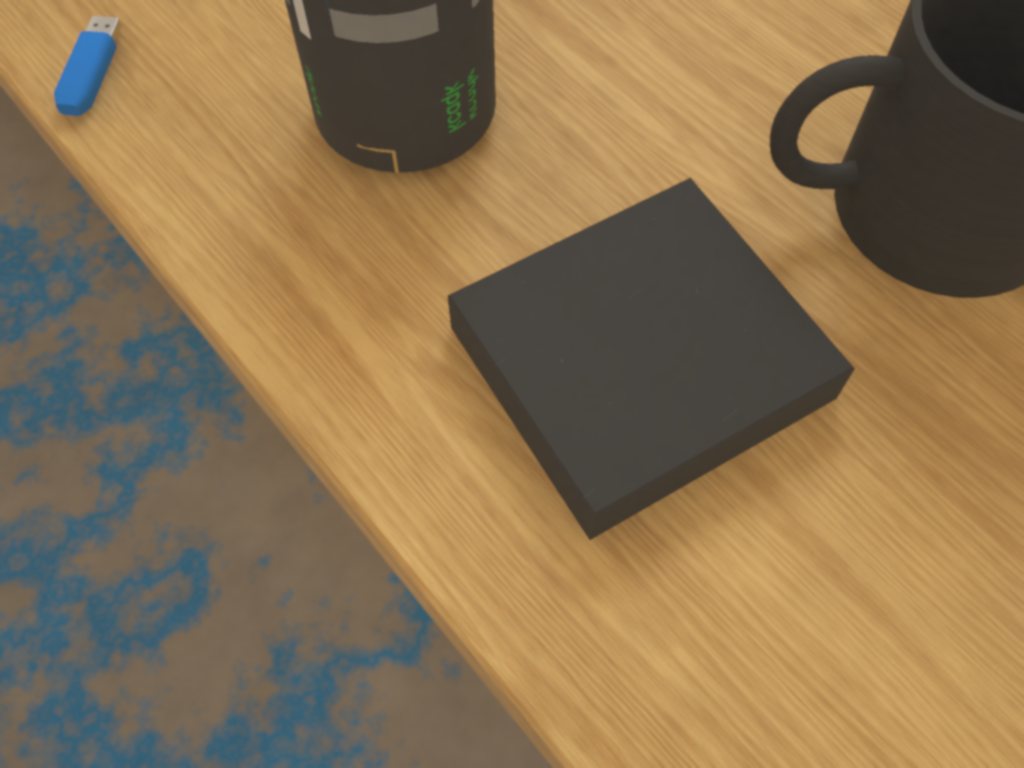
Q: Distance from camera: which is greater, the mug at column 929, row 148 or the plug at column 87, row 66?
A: the plug
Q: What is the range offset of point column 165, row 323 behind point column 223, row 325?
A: ~74.1 cm
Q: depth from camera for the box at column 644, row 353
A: ~33.9 cm
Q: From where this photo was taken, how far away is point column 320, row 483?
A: ~102.3 cm
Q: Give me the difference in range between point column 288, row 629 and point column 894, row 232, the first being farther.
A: ~58.6 cm
